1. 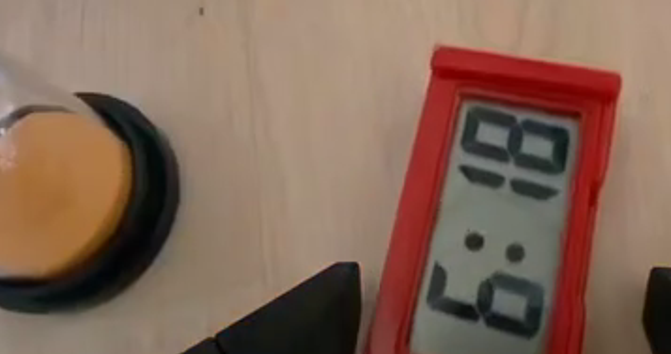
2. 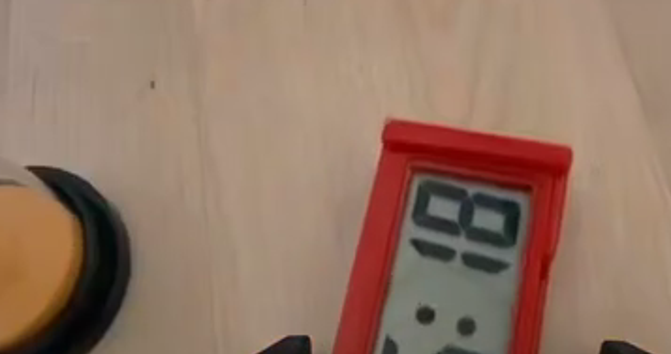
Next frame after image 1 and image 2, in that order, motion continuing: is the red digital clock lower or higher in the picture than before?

Lower.

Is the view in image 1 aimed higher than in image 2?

No.

